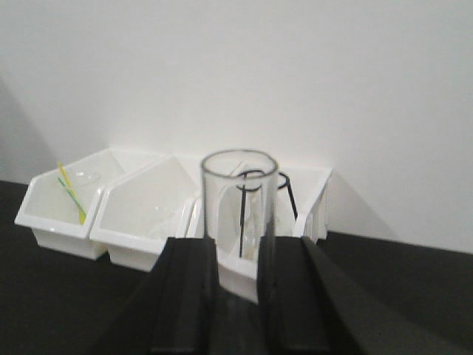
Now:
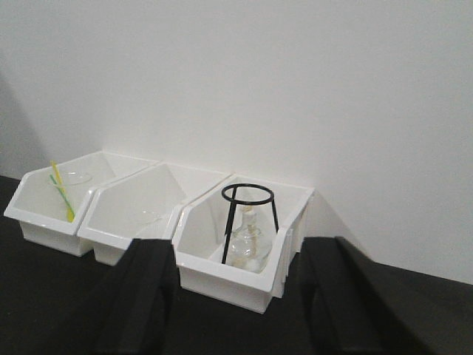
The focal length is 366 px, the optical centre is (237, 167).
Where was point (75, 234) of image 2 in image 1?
[88, 237]
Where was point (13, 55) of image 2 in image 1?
[9, 57]
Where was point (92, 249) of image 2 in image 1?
[106, 251]
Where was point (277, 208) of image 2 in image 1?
[294, 193]
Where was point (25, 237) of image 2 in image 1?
[39, 244]
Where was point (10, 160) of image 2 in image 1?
[18, 166]
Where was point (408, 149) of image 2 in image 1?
[431, 118]
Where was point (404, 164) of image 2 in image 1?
[428, 135]
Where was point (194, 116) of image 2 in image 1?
[198, 104]
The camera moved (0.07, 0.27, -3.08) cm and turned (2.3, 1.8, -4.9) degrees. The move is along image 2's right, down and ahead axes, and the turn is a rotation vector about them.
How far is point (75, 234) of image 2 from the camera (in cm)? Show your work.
Match in image 1: (88, 237)
Lens distortion: small
Corrected for the turn = (88, 237) rotated by (-2.3, -1.8, 4.9) degrees = (67, 240)
Parallax in x = 67 - 75 = -8 px, too small to triangulate
Depth by eye ≈ 56.6 cm
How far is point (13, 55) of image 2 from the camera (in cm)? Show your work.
Match in image 1: (9, 57)
Lens distortion: small
Corrected for the turn = (9, 57) rotated by (-2.3, -1.8, 4.9) degrees = (5, 51)
Parallax in x = 5 - 13 = -8 px, too small to triangulate
Depth by eye ≈ 84.0 cm
